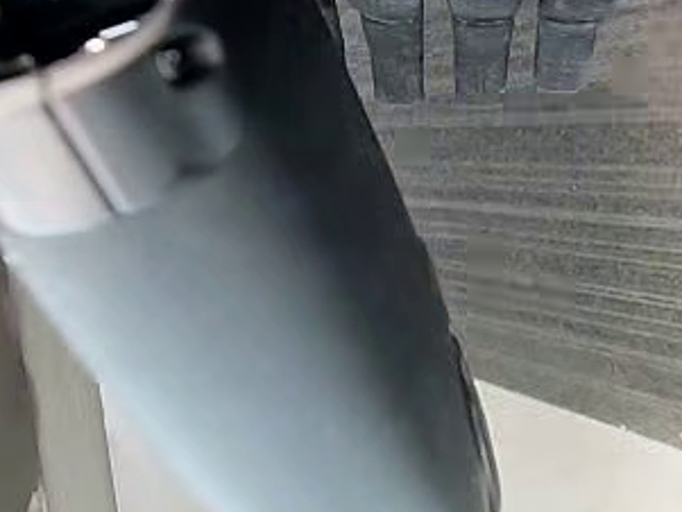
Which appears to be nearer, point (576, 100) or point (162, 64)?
point (162, 64)

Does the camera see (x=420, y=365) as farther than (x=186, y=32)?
Yes

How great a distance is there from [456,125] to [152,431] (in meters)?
0.852

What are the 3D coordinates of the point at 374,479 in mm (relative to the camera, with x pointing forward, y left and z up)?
(79, -4, -25)

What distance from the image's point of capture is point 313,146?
60mm

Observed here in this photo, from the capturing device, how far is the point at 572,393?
831 mm

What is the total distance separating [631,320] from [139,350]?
758 mm

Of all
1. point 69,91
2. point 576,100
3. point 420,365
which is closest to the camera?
point 69,91

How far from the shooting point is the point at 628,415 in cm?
77.2

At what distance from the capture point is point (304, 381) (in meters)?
0.068

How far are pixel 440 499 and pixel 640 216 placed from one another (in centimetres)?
68.9

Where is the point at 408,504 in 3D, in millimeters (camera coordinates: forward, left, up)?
(83, -8, -29)

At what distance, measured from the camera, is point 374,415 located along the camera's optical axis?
0.243 ft

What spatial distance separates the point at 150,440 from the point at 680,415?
2.505ft

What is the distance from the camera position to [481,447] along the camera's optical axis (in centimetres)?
9.3

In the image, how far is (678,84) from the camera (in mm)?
625

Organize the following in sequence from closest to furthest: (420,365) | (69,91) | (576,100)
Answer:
1. (69,91)
2. (420,365)
3. (576,100)

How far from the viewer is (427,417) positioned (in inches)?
3.14

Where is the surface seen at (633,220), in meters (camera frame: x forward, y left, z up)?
(0.706, -0.315, 0.035)

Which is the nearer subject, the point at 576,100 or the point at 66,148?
the point at 66,148

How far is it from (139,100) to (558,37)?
0.115m

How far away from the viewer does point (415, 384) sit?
7.7cm
